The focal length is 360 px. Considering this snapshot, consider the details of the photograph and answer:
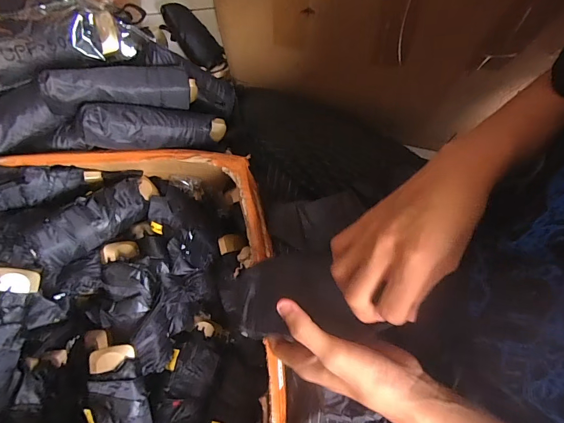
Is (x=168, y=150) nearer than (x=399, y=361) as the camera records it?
No

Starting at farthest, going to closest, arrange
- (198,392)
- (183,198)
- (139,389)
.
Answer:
(183,198) → (198,392) → (139,389)

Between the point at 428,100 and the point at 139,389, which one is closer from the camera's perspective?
the point at 139,389

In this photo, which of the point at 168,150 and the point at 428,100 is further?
the point at 428,100

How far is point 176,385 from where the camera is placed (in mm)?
465

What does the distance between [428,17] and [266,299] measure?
12.90 inches

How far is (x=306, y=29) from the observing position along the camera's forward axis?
436 mm

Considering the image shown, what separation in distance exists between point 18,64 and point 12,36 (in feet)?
0.099

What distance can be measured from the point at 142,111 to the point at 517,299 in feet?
1.401

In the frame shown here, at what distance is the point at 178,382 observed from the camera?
18.37 inches

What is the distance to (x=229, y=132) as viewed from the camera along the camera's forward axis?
0.517 m

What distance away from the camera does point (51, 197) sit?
477mm

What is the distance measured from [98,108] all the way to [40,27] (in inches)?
4.97

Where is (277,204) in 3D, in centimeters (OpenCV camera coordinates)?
(-0.6, -1.0, 49.0)

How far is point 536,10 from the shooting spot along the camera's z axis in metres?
0.337

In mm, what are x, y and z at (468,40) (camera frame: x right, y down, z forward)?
(200, -184, 389)

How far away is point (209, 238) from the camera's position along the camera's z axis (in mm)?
495

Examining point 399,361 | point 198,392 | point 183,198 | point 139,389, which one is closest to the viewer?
point 399,361

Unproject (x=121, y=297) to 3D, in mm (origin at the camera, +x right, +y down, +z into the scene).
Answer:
(-201, 107, 451)

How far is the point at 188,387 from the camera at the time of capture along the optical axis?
46.5 centimetres

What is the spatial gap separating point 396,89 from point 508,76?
0.423 feet

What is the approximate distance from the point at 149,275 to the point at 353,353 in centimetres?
30.1

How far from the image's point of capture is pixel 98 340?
0.466 m
